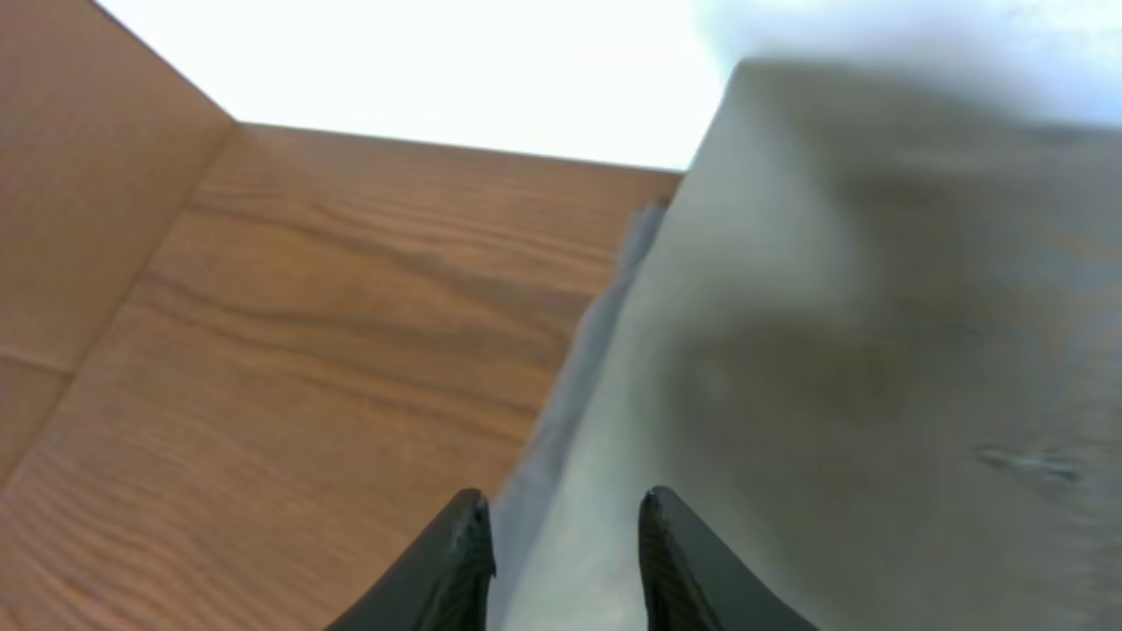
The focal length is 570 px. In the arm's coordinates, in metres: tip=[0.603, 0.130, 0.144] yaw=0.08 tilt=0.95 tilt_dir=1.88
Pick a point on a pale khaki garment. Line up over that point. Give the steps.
Pale khaki garment: pixel (924, 509)
Going straight down, the gripper lands at: (643, 552)
Offset right in the image ≈ 0.076 m
Offset up in the image ≈ 0.011 m
Image right, in the arm's axes = (cos(yaw), sin(yaw)) = (cos(0.08), sin(0.08)) = (0.997, 0.080)
Image up, in the arm's axes = (-sin(yaw), cos(yaw)) = (-0.080, 0.997)
Move = offset right × image right + offset up × image up = 0.076 × (0.997, 0.080) + 0.011 × (-0.080, 0.997) = (0.075, 0.017) m
New position = tip + move = (0.603, 0.130) + (0.075, 0.017) = (0.678, 0.147) m
Length of the move = √(0.075² + 0.017²) = 0.077 m
Lined up already (within 0.02 m)? 0.077 ≥ 0.02, so no
